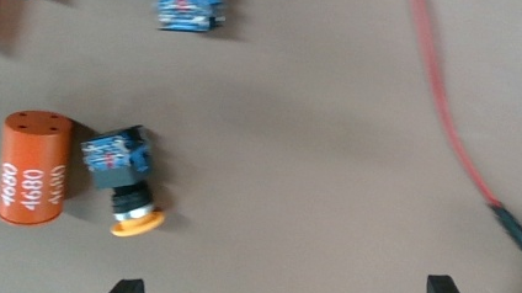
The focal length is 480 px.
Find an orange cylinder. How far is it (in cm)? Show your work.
Pixel: (37, 136)
Edges: (29, 224), (39, 111)
Size in the image = √((39 − 29)² + (224 − 111)²) = 113 px
Real size ≈ 8.7 cm
Distance from the camera = focal length × real size / size in the image = 480 × 8.7 / 113 = 37.0 cm
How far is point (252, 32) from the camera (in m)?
0.331
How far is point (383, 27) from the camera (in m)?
0.313
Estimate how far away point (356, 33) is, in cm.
31.7
